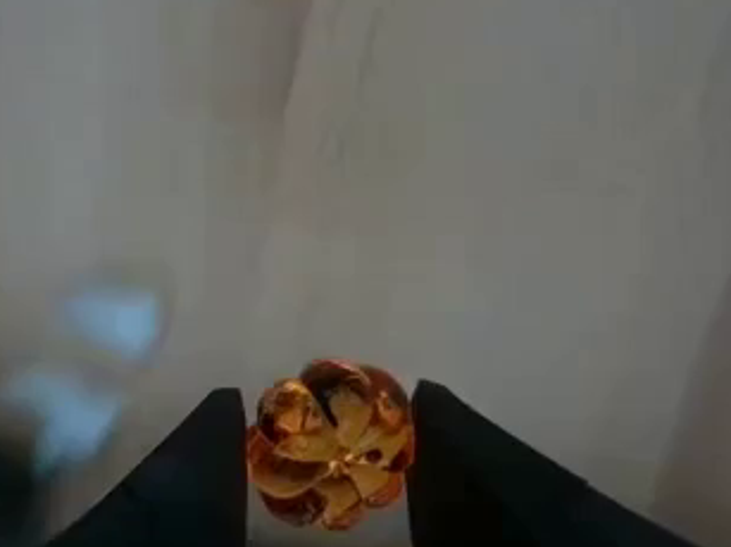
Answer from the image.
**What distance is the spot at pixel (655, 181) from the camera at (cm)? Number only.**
19.1

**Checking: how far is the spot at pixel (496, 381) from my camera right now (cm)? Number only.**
20.4

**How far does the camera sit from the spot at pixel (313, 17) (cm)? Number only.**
17.9

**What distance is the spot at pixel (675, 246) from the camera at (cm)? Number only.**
19.5

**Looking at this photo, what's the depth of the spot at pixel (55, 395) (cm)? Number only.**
20.3

